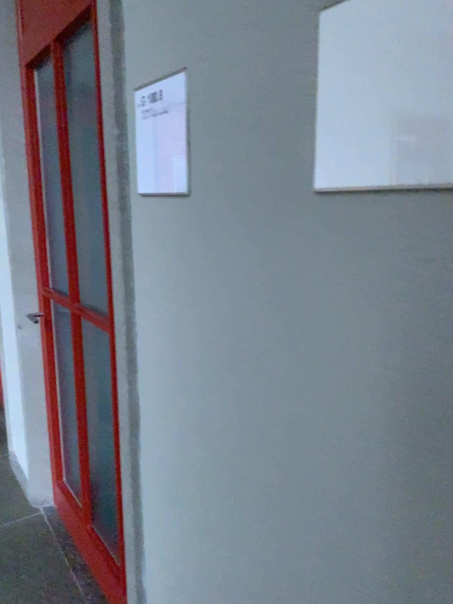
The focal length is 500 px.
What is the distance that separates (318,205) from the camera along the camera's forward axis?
645 mm

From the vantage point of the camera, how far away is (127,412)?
4.02ft

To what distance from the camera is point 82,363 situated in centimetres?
194

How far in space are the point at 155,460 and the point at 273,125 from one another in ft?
2.63

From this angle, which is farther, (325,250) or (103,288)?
(103,288)

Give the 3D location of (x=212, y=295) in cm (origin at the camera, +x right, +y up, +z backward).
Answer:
(-2, 0, -88)

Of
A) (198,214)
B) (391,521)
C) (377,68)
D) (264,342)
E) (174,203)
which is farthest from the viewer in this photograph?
(174,203)

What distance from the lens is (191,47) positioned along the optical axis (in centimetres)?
86

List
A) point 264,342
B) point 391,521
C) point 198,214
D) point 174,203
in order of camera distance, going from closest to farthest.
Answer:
point 391,521, point 264,342, point 198,214, point 174,203

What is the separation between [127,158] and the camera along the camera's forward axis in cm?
110

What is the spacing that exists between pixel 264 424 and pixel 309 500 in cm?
13

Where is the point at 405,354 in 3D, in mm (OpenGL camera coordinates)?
(199, -65, -554)

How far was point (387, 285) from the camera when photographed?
566 millimetres

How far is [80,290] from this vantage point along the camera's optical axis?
2020 millimetres

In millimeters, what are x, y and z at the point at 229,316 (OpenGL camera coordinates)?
(6, -35, -850)

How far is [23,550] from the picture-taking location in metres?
2.13

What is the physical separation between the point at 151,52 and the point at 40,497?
229 cm

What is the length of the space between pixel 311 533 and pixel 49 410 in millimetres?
1821

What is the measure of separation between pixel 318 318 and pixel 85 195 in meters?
1.87

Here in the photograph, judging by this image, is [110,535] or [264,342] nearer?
[264,342]

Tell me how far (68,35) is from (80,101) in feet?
2.51

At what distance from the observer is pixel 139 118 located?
1059mm
